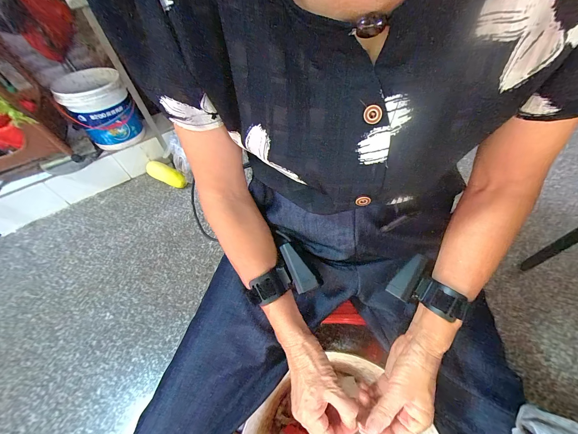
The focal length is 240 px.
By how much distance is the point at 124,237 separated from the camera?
986mm

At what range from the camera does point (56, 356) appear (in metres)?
0.75

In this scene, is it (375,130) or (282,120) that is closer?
(375,130)

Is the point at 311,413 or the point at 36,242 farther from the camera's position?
the point at 36,242

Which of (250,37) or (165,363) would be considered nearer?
(250,37)

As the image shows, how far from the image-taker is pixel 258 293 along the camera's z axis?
0.32 meters

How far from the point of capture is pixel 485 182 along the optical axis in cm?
29.0

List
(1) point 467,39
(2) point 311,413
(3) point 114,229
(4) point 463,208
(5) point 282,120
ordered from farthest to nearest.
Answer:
(3) point 114,229, (4) point 463,208, (2) point 311,413, (5) point 282,120, (1) point 467,39

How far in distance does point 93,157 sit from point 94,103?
0.728 ft

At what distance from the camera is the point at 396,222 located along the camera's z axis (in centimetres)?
27.3

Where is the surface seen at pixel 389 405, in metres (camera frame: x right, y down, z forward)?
(0.118, 0.222, 0.289)

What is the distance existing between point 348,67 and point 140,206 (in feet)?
3.73

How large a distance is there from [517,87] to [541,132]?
0.07 metres

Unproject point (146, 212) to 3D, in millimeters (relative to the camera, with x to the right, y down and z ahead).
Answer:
(-613, -19, 1049)

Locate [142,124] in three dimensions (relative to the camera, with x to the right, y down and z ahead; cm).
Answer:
(-62.9, -39.7, 105.3)

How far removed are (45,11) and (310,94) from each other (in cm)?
117.9

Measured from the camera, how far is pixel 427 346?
293 mm

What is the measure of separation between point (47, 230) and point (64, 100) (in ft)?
1.70

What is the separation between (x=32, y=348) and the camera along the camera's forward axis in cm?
75.5

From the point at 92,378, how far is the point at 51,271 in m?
0.44

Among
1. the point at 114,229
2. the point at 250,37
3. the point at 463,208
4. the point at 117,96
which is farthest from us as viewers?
the point at 114,229

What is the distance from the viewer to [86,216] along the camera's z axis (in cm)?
104.0

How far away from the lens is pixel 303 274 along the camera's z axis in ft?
1.06
